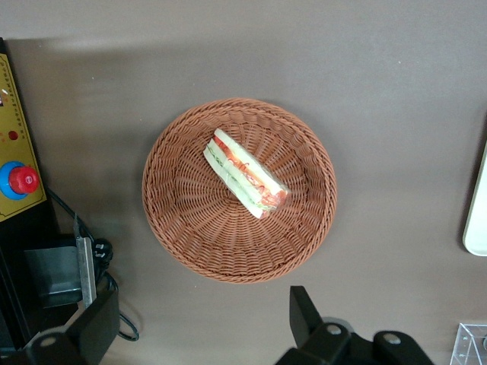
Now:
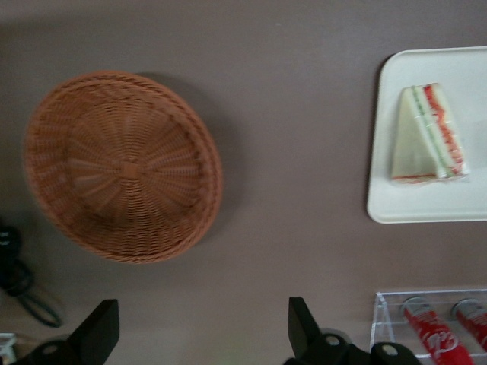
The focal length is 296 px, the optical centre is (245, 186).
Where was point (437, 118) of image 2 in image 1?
out of view
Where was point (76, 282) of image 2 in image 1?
[159, 297]
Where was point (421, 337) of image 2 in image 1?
out of view
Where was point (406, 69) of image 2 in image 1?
out of view
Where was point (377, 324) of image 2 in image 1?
[458, 355]
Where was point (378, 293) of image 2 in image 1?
[461, 324]
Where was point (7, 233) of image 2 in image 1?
[102, 246]
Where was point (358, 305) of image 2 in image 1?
[439, 335]
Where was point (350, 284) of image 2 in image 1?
[433, 313]
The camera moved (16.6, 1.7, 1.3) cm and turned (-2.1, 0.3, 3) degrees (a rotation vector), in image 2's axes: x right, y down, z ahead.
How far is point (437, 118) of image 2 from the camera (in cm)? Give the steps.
Match in image 1: out of view, so can't triangulate
Depth ≈ 39.4 cm
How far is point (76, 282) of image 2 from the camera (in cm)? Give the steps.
Match in image 1: (159, 297)
Lens distortion: small
Corrected for the turn = (159, 297) rotated by (2.1, -0.3, -3) degrees = (164, 289)
Parallax in x = 164 − 76 = 88 px
Pixels from centre = 164 − 245 = -81 px
Depth = (focal length × move right − pixels from centre × move ahead) ÷ parallax = (296 × 16.6 − (-81) × 1.3) ÷ 88 = (4913.6 − (-105.3)) ÷ 88 = 5018.9 ÷ 88 = 57.0 cm
